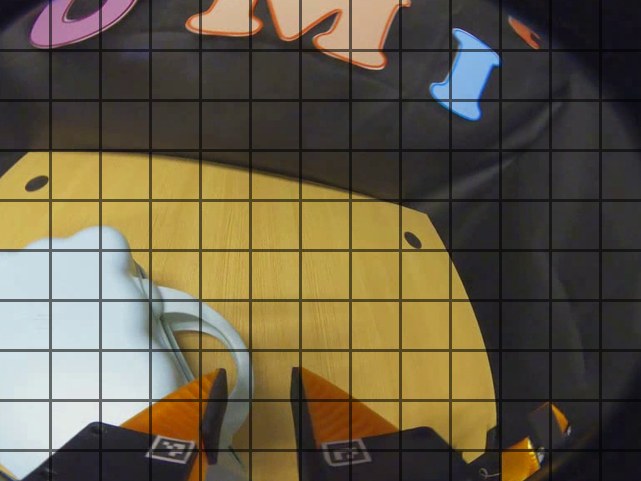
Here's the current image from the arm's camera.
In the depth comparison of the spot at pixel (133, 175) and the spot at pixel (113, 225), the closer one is the spot at pixel (113, 225).
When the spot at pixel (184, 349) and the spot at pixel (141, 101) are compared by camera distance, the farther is the spot at pixel (141, 101).
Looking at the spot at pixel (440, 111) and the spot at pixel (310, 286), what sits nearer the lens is the spot at pixel (310, 286).
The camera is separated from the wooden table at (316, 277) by 41.7 centimetres.
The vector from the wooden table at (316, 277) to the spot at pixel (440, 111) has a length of 46.7 centimetres.
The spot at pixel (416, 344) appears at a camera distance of 40.4 centimetres.
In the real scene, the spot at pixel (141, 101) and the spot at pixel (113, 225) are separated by 26.4 centimetres, point to point.
